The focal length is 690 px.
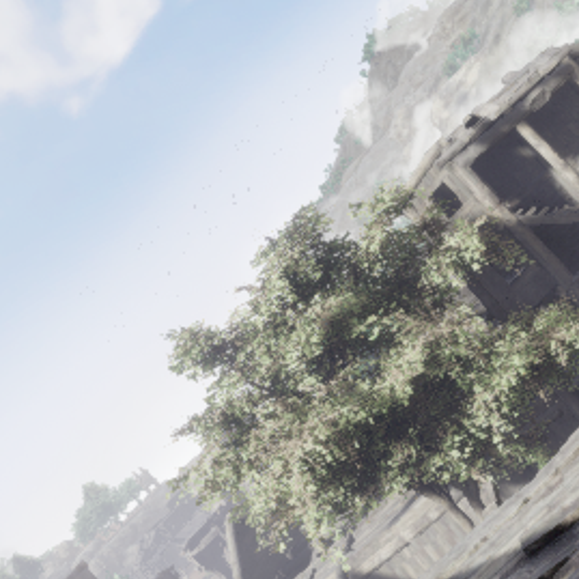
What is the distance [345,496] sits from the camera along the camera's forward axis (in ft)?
56.2

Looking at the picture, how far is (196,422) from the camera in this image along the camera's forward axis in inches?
652

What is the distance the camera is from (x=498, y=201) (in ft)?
68.3

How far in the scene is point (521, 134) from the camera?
2047 cm

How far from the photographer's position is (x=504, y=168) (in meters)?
22.7

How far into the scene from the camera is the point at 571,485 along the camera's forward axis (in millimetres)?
7725

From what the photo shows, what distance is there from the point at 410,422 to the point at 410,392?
3.19ft

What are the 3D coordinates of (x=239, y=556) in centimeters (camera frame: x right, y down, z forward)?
(-176, 1026, 2811)

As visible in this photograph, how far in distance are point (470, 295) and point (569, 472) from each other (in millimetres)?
23514

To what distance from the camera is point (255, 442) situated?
51.9 ft

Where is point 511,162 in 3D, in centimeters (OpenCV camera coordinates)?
(763, -439, 2263)

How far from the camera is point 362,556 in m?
23.5

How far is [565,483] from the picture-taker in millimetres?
7893

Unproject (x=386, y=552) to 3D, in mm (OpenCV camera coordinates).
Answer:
(3307, 8525, 23240)

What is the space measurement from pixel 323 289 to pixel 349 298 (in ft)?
4.21
